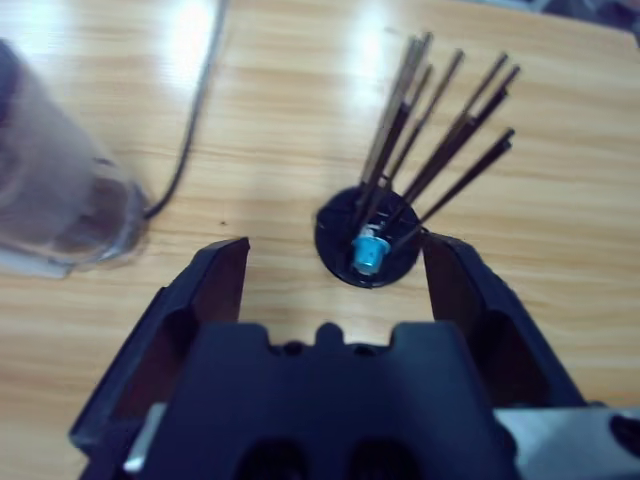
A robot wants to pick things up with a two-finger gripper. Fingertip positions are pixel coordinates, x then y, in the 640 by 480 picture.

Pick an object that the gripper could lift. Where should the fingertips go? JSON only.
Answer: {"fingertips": [[428, 87], [450, 98]]}

